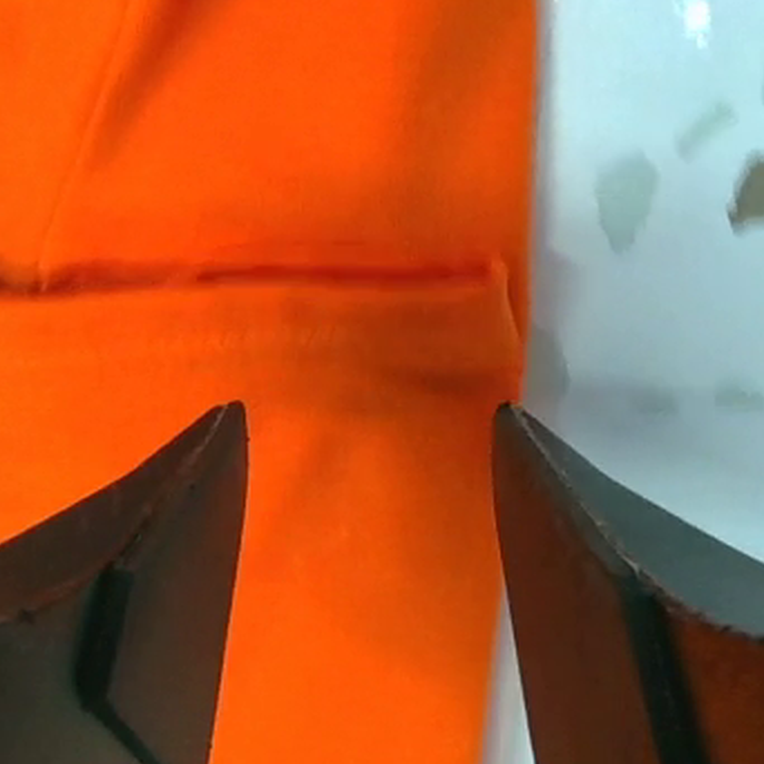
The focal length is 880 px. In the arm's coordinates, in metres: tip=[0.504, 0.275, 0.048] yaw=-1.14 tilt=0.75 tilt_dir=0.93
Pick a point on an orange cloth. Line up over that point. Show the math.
Orange cloth: pixel (137, 65)
Spot straight below the gripper: (411, 386)
Offset right in the image ≈ -0.049 m
Offset up in the image ≈ 0.059 m
Image right, in the arm's axes = (cos(yaw), sin(yaw)) = (cos(-1.14), sin(-1.14)) = (0.418, -0.909)
Image up, in the arm's axes = (-sin(yaw), cos(yaw)) = (0.909, 0.418)
Move = offset right · image right + offset up · image up = -0.049 · (0.418, -0.909) + 0.059 · (0.909, 0.418) = (0.033, 0.069) m
New position = tip + move = (0.504, 0.275) + (0.033, 0.069) = (0.537, 0.344) m
Distance to move = √(0.033² + 0.069²) = 0.076 m
Lined up to begin with (within 0.02 m)? 0.076 ≥ 0.02, so no
